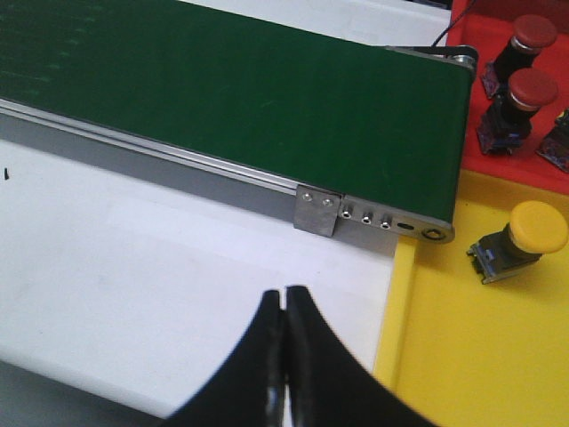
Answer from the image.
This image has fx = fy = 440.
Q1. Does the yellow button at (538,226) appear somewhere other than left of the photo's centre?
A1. Yes.

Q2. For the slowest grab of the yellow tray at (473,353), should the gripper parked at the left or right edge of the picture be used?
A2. Left.

